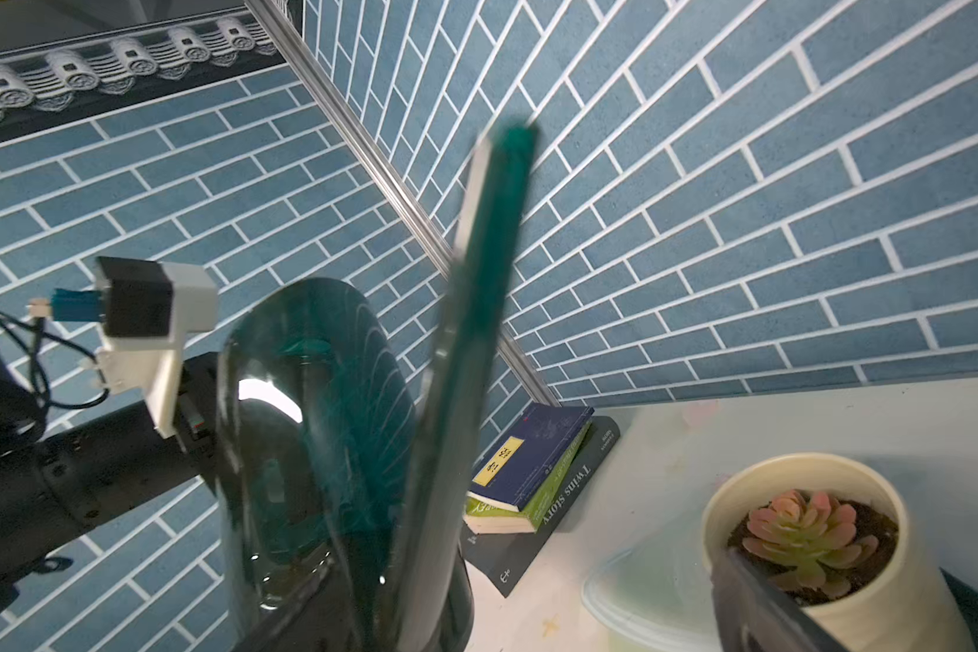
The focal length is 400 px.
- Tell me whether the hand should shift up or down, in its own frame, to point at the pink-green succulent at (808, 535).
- down
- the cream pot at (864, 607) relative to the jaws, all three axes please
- right by 15.0 cm, down by 8.3 cm, forward by 4.6 cm
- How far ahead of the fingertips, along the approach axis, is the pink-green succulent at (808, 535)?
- 9.3 cm
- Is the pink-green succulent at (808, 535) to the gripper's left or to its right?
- right
